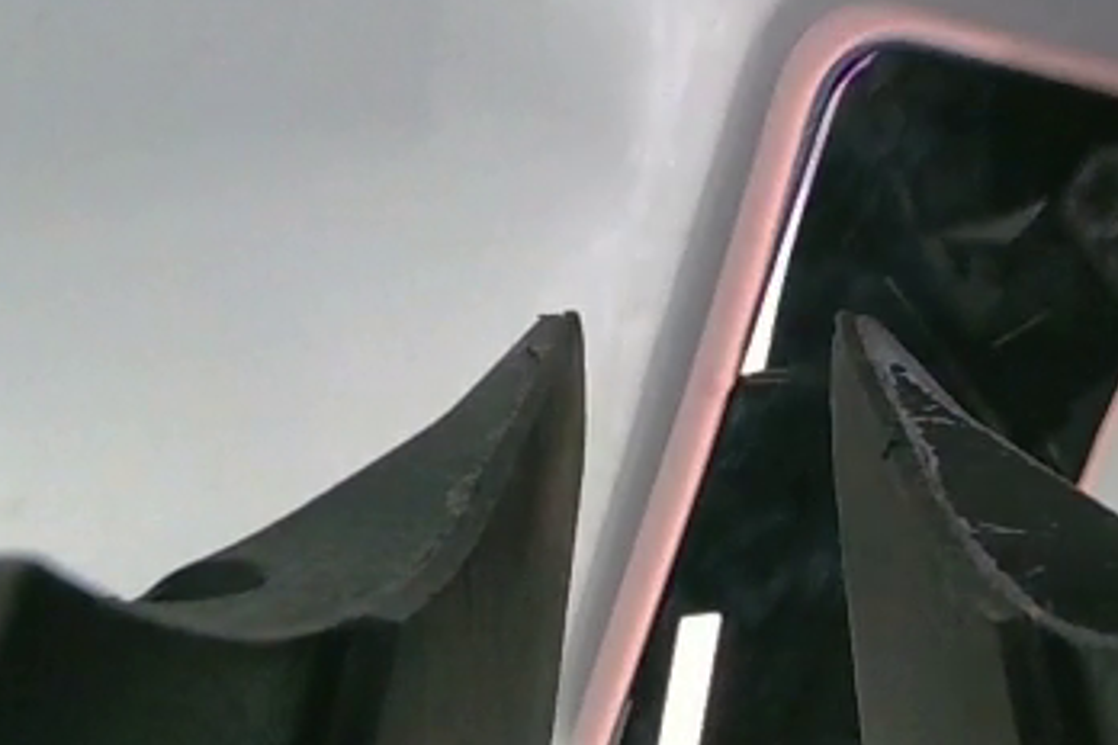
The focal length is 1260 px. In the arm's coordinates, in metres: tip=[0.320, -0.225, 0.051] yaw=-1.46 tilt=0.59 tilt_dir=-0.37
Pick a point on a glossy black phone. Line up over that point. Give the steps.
Glossy black phone: at (936, 171)
Where the gripper would land: (626, 217)
Gap right in the picture ≈ 0.047 m
Gap up in the picture ≈ 0.005 m
Picture right, in the arm's axes = (cos(yaw), sin(yaw)) = (cos(-1.46), sin(-1.46)) = (0.111, -0.994)
Picture up, in the arm's axes = (-sin(yaw), cos(yaw)) = (0.994, 0.111)
Move = gap right × picture right + gap up × picture up = 0.047 × (0.111, -0.994) + 0.005 × (0.994, 0.111) = (0.010, -0.046) m
Goal = tip + move = (0.320, -0.225) + (0.010, -0.046) = (0.330, -0.271) m
Length of the move = √(0.010² + (-0.046)²) = 0.047 m
Lined up to begin with (within 0.02 m)? 0.047 ≥ 0.02, so no
